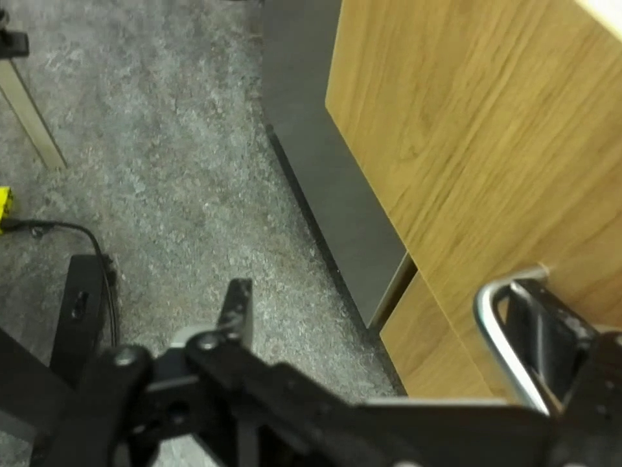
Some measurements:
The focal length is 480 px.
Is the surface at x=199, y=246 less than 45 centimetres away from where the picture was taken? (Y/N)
N

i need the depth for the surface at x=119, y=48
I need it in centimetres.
136.6 centimetres or so.

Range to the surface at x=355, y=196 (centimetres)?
The camera is 77.4 centimetres from the surface at x=355, y=196.

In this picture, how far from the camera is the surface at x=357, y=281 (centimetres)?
I'd say 84.2 centimetres.

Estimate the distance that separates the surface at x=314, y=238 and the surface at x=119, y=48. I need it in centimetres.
Roughly 84.4 centimetres in a straight line.

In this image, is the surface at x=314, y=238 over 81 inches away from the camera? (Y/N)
N

